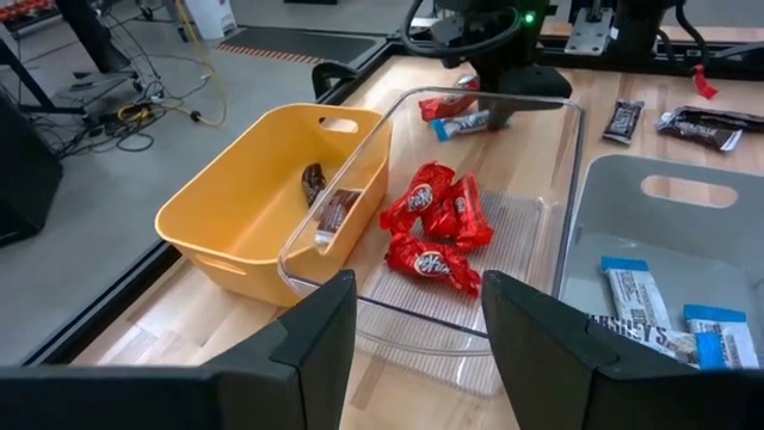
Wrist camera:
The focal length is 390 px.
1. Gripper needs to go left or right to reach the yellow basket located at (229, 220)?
Left
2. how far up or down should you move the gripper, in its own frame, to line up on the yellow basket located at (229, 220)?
Down: 7.4 cm
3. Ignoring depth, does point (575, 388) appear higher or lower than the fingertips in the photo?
Lower
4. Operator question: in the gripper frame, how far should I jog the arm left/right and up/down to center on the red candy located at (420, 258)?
Right: 1.8 cm and down: 8.4 cm
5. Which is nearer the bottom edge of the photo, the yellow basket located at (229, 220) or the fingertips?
The fingertips
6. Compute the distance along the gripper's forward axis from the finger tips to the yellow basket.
25.4 cm
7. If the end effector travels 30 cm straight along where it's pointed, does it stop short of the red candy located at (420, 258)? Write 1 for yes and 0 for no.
0
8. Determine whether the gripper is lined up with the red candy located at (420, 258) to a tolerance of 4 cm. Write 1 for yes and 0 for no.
0
